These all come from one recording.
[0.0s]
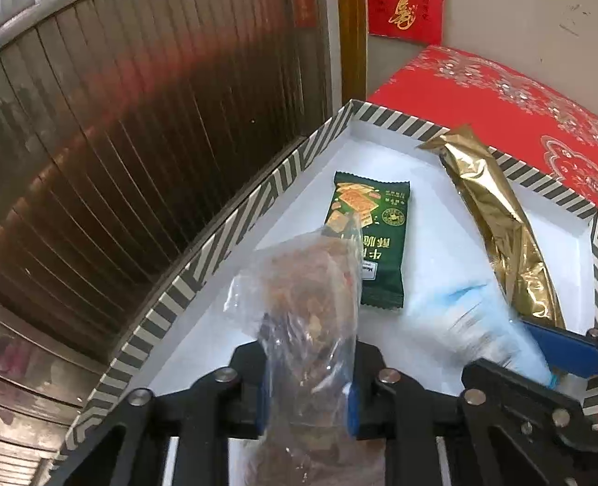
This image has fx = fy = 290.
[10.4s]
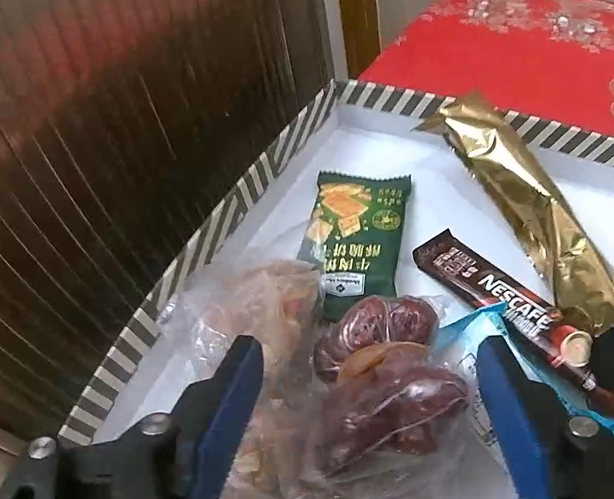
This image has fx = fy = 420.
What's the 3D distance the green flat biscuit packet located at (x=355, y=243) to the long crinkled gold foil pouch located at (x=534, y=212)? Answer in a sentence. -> They're about 3.3 inches apart.
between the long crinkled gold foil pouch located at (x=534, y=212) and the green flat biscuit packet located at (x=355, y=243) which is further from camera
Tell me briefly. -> Looks like the green flat biscuit packet.
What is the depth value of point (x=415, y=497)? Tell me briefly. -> 4.8 inches, roughly.
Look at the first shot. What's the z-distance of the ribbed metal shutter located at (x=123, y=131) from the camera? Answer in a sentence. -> The ribbed metal shutter located at (x=123, y=131) sits about 10.4 inches away.
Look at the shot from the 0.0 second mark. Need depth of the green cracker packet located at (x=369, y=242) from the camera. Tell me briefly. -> Somewhere near 6.0 inches.
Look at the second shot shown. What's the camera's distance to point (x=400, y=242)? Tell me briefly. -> Depth: 7.8 inches.
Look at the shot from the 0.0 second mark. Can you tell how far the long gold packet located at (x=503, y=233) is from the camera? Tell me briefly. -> About 4.9 inches.
